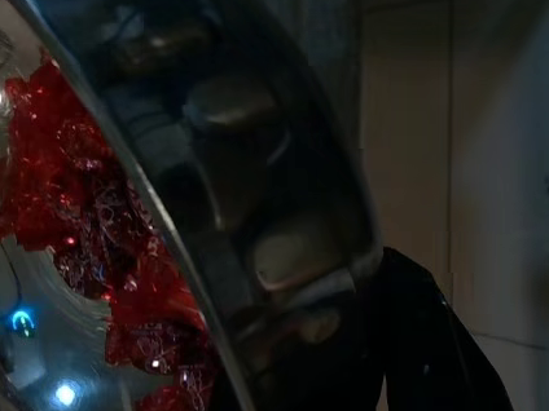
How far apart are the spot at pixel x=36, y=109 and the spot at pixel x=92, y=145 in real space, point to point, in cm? 2.6 centimeters
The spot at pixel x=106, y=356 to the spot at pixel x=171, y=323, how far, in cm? 4.0 centimeters
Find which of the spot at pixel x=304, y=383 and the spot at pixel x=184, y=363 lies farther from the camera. The spot at pixel x=184, y=363
